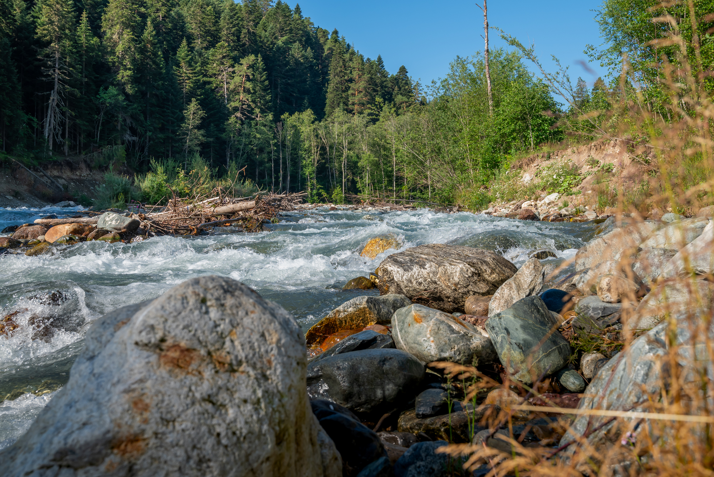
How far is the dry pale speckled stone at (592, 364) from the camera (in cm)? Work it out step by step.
Edges: (602, 354), (583, 376)
Physical size ≈ 21.0 cm
Apparent size = √((602 − 583)² + (376 − 354)²) = 29 px
Focal length ≈ 400 px
Depth = focal length × physical size / apparent size = 400 × 21.0 / 29 = 289.7 cm
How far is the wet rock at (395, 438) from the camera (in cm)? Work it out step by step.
Edges: (377, 432), (417, 442)
Physical size ≈ 25.9 cm
Apparent size = √((417 − 377)² + (442 − 432)²) = 41 px
Depth = focal length × physical size / apparent size = 400 × 25.9 / 41 = 252.7 cm
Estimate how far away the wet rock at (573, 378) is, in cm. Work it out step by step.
Edges: (561, 370), (583, 391)
Physical size ≈ 21.5 cm
Apparent size = √((583 − 561)² + (391 − 370)²) = 30 px
Depth = focal length × physical size / apparent size = 400 × 21.5 / 30 = 286.7 cm
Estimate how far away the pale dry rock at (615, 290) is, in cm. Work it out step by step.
Edges: (596, 288), (639, 288)
Physical size ≈ 37.2 cm
Apparent size = 639 − 596 = 43 px
Depth = focal length × physical size / apparent size = 400 × 37.2 / 43 = 346.0 cm
